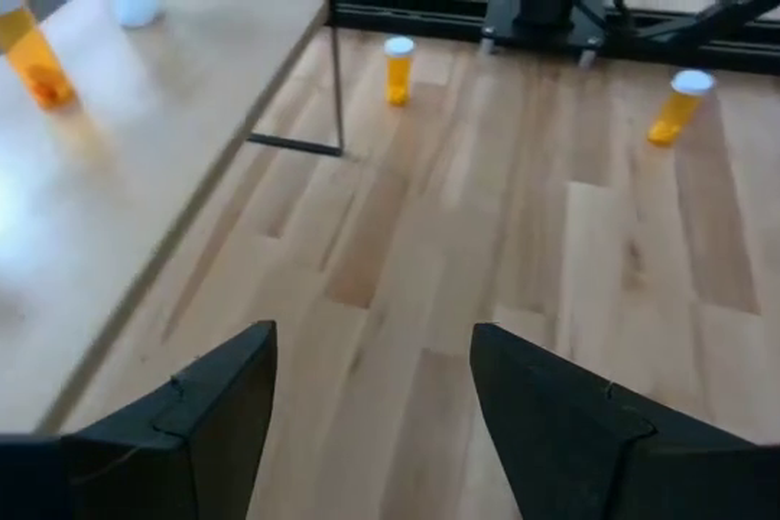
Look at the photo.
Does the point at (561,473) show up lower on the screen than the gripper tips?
yes
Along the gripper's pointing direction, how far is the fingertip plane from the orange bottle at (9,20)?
about 0.166 meters
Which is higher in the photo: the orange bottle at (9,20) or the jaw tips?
the orange bottle at (9,20)
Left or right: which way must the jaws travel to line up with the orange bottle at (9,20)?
left
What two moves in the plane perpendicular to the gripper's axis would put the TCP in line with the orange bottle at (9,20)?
left 0.179 meters, up 0.091 meters
